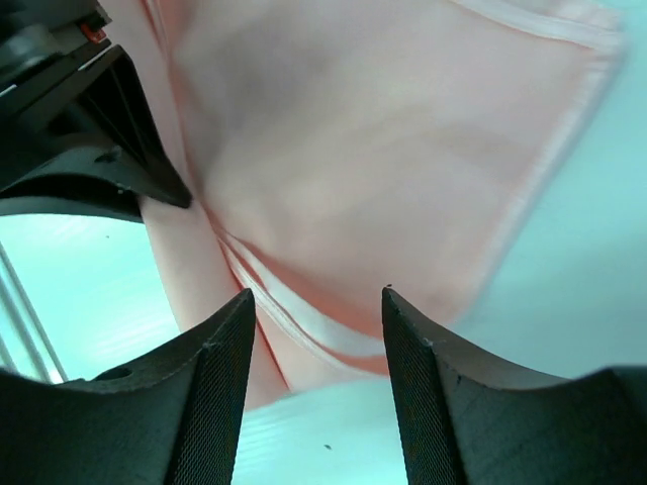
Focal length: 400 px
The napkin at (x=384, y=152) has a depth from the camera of 18.9 cm.
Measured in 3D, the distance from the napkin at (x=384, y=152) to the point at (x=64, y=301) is 23.5 cm.
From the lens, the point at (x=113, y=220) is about 24.2 cm away.
